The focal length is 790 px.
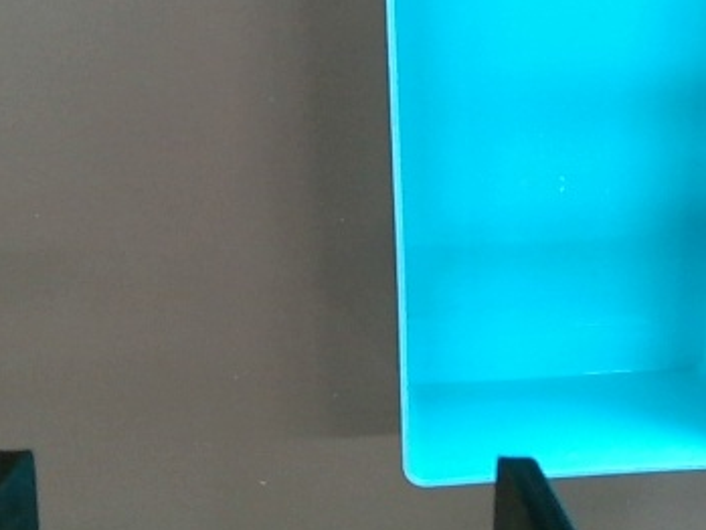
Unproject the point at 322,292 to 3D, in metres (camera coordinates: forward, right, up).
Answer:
(0.555, -0.022, -0.018)

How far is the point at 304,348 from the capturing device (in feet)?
1.873

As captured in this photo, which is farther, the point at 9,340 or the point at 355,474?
the point at 355,474

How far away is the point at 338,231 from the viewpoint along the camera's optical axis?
0.539 m

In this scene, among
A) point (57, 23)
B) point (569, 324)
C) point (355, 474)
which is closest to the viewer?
point (57, 23)

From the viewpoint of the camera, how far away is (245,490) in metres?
0.614

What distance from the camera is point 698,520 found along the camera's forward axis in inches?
25.27

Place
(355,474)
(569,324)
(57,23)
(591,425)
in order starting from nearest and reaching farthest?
(57,23)
(591,425)
(569,324)
(355,474)

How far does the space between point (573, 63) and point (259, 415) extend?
1.093ft

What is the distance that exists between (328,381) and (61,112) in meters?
0.265

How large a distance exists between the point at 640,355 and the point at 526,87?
0.217 m

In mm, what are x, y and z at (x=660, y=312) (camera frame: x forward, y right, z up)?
(572, 219, -33)

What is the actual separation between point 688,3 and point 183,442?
0.466 metres

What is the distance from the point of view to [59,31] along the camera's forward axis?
48.0cm

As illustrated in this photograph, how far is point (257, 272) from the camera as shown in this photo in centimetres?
54.8

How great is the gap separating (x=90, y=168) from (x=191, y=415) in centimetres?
19.8

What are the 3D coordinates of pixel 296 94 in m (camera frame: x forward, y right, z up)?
(0.502, -0.037, 0.112)

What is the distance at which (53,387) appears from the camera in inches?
22.59

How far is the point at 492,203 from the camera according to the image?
21.12 inches

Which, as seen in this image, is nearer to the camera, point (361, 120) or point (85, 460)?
point (361, 120)

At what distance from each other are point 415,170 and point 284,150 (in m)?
0.089

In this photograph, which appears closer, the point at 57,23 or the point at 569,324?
the point at 57,23

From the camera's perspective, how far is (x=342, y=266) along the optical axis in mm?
549
